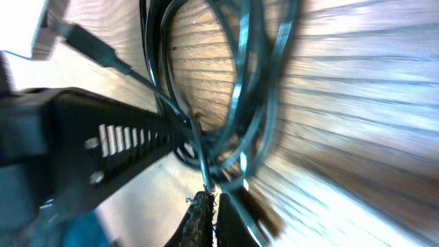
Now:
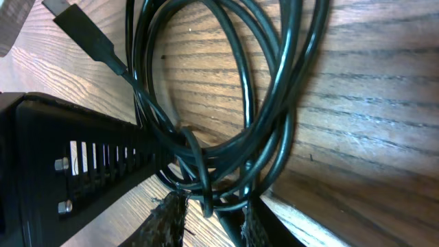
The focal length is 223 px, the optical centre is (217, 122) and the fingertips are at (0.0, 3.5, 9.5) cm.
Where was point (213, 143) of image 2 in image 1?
[216, 125]
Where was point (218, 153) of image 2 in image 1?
[215, 136]
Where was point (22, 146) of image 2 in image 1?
[59, 129]
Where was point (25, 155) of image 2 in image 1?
[62, 136]
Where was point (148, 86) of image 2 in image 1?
[163, 76]
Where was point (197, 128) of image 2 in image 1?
[206, 112]
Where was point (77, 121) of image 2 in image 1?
[104, 109]
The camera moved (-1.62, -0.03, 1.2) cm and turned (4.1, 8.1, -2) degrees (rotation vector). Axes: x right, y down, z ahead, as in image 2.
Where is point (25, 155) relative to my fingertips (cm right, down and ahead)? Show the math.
In image 1: (62, 136)
Lens distortion: small, but the point shifts too little to triangulate reliably
Depth ~ 8.4 cm
Right of the camera = (x - centre x) * depth / focal length = (25 - 217) * 8.4 / 223 = -7.2 cm
Down from the camera = (y - centre y) * depth / focal length = (155 - 122) * 8.4 / 223 = 1.2 cm
From the fingertips = (right, down, depth) - fingertips = (-7.2, 1.2, 8.4) - (0.0, 3.5, 9.5) = (-7.2, -2.3, -1.1) cm
Between the fingers? no
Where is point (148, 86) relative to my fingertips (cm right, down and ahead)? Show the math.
In image 1: (163, 76)
Lens distortion: small
With the camera's turn undone = (163, 76) rotated by (-4.1, -8.1, 2) degrees = (131, 88)
Shift in x = 131 - 148 = -17 px
Pixels from centre = 131 - 217 = -86 px
Depth = (focal length * move right - pixels from centre * move ahead) / shift = (223 * (-1.62) - (-86) * 1.2) / (-17) = (-361.26 - (-103.2)) / (-17) = -258.06 / (-17) = 15.2 cm
Right of the camera = (x - centre x) * depth / focal length = (148 - 217) * 15.2 / 223 = -4.7 cm
Down from the camera = (y - centre y) * depth / focal length = (86 - 122) * 15.2 / 223 = -2.5 cm
From the fingertips = (right, down, depth) - fingertips = (-4.7, -2.5, 15.2) - (0.0, 3.5, 9.5) = (-4.7, -6.0, 5.7) cm
Between the fingers? no
